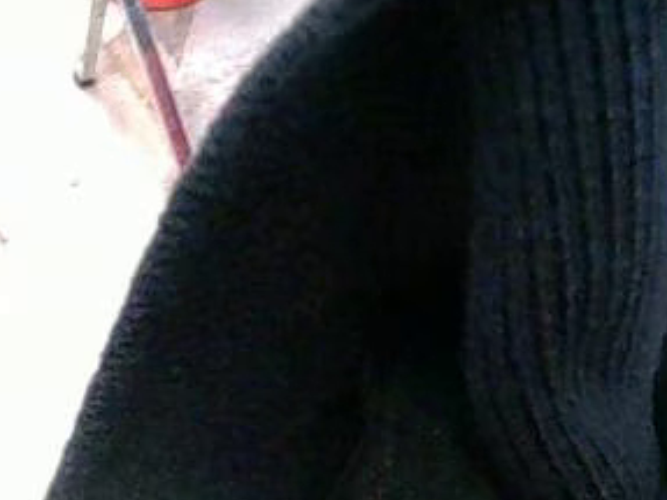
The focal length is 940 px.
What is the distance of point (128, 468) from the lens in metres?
0.084

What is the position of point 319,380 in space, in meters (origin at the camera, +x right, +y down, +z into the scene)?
(-0.001, 0.011, 0.080)

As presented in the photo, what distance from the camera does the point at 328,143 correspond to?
0.063 meters

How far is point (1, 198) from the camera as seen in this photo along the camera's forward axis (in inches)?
42.25

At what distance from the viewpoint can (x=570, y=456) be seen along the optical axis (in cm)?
5.9

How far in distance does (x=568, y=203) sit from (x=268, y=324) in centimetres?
2.8

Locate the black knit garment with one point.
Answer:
[424,222]

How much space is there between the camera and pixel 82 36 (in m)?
1.257

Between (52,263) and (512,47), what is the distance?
39.81 inches

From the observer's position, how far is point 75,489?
8.6cm

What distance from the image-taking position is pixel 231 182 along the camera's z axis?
0.211 feet

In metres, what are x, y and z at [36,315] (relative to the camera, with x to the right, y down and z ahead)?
(-0.302, 0.068, 0.974)

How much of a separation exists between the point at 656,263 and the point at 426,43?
0.067 ft

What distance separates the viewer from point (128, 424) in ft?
0.262
